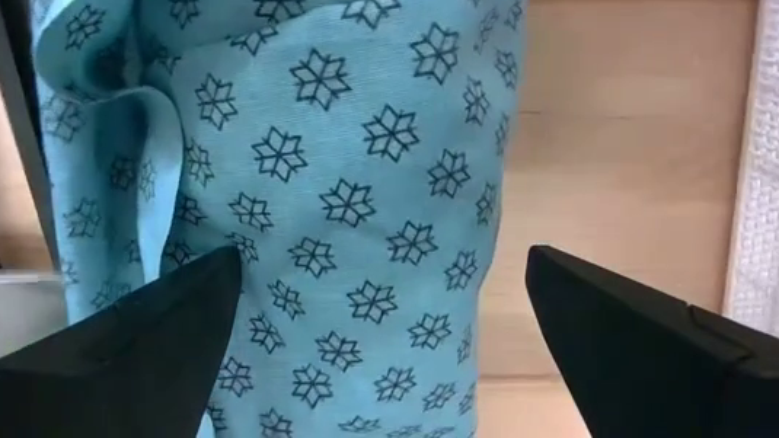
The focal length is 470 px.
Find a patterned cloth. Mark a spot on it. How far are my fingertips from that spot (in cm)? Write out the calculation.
Where the fingertips would meet: pixel (388, 262), depth ≈ 11.0 cm
Patterned cloth: pixel (277, 51), depth ≈ 9.2 cm
Forward = object depth - fingertip depth = 9.2 - 11.0 = -1.8 cm
Right of the fingertips ≈ -2.3 cm
Down from the fingertips ≈ -4.4 cm
Straight-line distance = √(forward² + right² + down²) = √((-1.8)² + (-2.3)² + (-4.4)²) = 5.3 cm
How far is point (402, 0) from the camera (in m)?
0.090
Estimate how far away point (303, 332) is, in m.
0.109
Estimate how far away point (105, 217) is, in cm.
10.7
